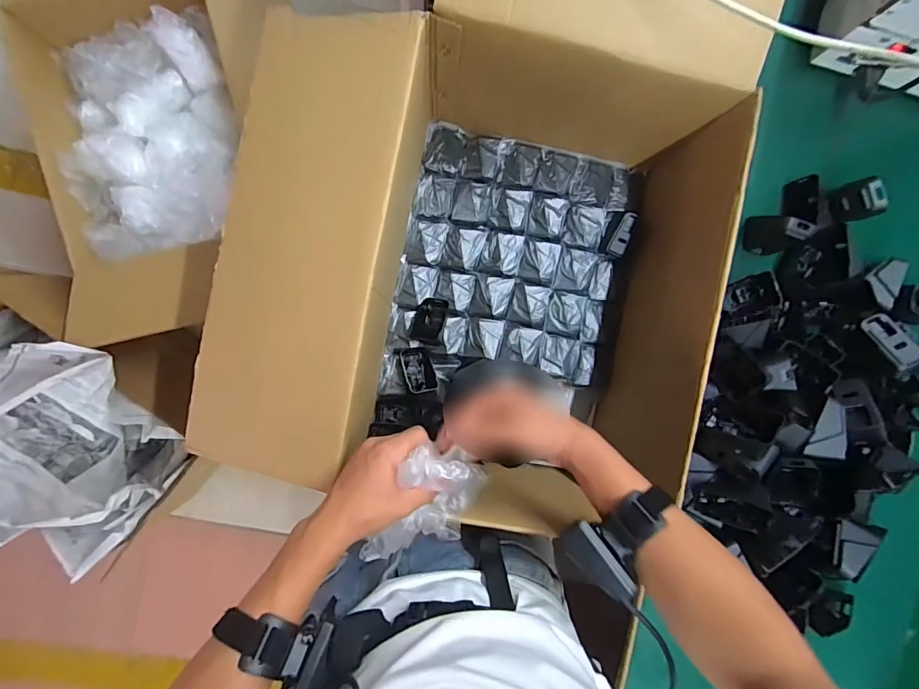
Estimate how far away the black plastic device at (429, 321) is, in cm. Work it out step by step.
Edges: (436, 298), (421, 342)
Actual span ≈ 7.3 cm
Span in pixels = √((436 - 421)² + (342 - 298)²) = 46 px
Focal length ≈ 440 px
Distance = focal length · actual span / span in pixels = 440 · 7.3 / 46 = 69.8 cm
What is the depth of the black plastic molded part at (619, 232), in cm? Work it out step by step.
Edges: (630, 211), (611, 257)
Actual span ≈ 7.7 cm
Span in pixels = √((630 - 611)² + (257 - 211)²) = 50 px
Distance = focal length · actual span / span in pixels = 440 · 7.7 / 50 = 67.8 cm
